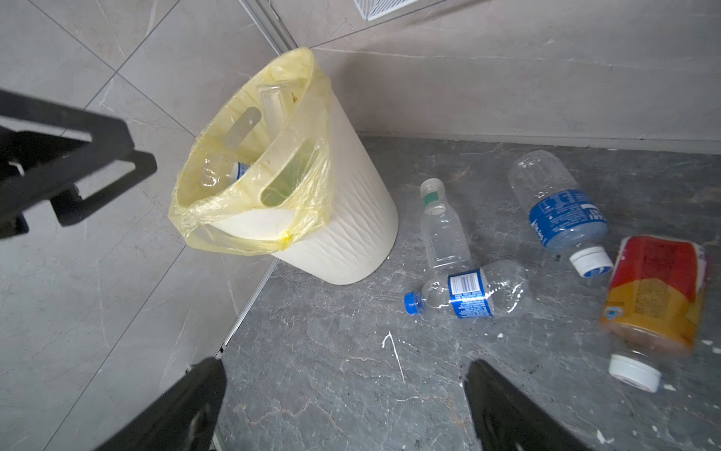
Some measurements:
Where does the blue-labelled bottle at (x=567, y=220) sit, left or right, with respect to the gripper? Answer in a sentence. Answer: Pretty sure it's right.
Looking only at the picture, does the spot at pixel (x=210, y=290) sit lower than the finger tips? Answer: No.
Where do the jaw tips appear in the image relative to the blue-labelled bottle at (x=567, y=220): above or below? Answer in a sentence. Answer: In the image, the jaw tips are below the blue-labelled bottle at (x=567, y=220).
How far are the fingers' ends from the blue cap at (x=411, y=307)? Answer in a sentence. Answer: It measures 300 millimeters.
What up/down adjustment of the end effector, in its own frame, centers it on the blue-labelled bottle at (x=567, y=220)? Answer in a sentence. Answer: It's 38 millimeters down in the gripper's frame.
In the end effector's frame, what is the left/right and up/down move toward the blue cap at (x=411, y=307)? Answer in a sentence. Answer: Move 101 millimeters right and 180 millimeters down.
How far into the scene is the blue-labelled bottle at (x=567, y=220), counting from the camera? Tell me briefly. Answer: Approximately 291 millimeters.
